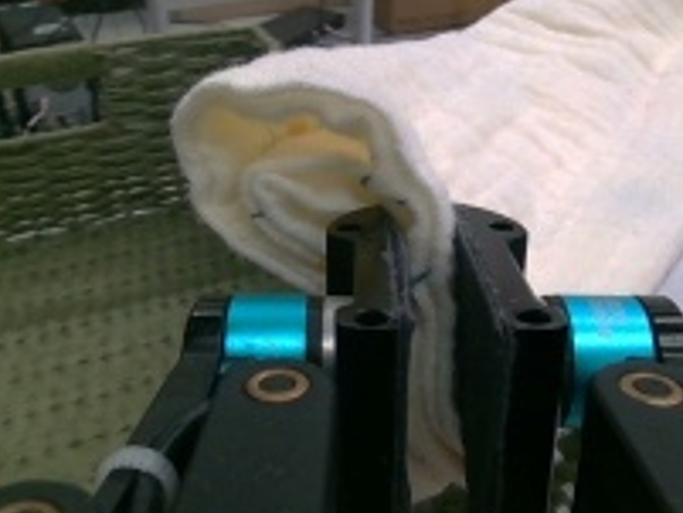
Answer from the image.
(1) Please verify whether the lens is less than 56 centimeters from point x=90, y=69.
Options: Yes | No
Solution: Yes
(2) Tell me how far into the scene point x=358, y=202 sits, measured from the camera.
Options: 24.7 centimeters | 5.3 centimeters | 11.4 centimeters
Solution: 11.4 centimeters
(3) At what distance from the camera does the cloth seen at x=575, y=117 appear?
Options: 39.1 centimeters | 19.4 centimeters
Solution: 19.4 centimeters
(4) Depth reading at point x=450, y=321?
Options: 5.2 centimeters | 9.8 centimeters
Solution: 9.8 centimeters
